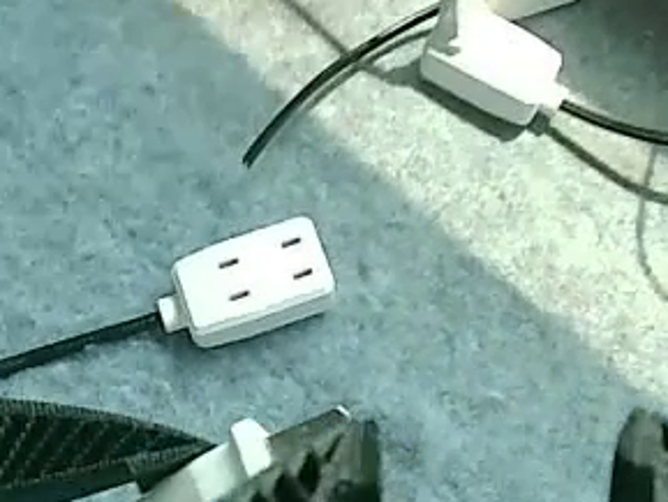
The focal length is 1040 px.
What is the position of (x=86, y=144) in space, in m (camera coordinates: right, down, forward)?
(-0.086, -0.038, 0.381)

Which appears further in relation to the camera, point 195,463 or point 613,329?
point 613,329

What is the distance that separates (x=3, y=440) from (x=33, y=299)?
0.18 meters

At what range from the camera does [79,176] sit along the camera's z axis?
37.6 centimetres

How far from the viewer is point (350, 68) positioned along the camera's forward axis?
1.323 feet

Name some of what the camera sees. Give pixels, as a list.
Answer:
- held plug (190,489)

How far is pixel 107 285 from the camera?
1.189ft

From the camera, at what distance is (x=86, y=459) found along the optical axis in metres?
0.19

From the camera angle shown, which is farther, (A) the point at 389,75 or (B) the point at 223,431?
(A) the point at 389,75

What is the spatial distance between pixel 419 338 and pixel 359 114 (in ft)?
0.30

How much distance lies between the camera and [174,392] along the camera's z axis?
0.35 metres

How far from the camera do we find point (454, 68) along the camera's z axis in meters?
0.40

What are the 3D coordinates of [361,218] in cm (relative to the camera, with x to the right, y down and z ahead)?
(1.0, -1.2, 38.0)

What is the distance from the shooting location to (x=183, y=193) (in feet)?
1.24

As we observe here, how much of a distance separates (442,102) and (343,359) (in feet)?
0.36

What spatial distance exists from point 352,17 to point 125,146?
4.02 inches

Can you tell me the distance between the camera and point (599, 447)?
356 mm

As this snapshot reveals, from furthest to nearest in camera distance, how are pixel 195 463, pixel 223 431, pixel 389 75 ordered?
1. pixel 389 75
2. pixel 223 431
3. pixel 195 463
